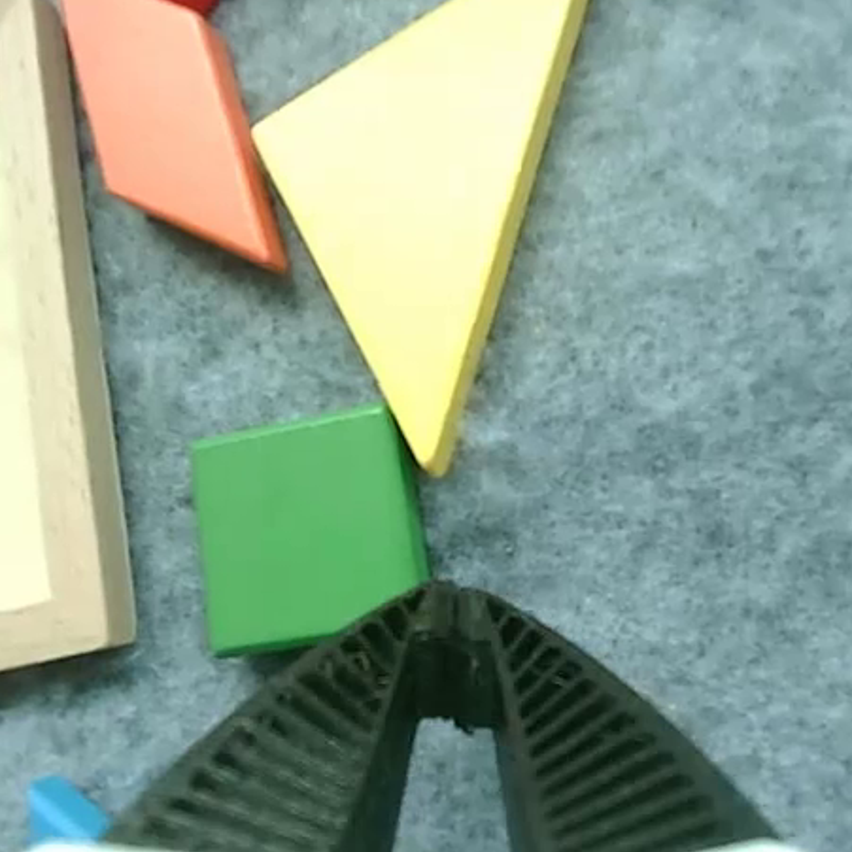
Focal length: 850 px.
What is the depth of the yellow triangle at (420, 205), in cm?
15.1
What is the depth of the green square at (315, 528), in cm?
13.8
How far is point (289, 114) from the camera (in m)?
0.149
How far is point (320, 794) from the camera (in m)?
0.085
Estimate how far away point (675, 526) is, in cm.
12.8
